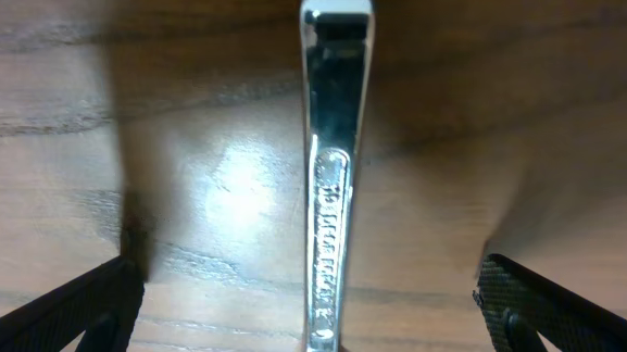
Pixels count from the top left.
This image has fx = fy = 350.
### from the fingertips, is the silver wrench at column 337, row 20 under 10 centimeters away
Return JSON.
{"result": true}

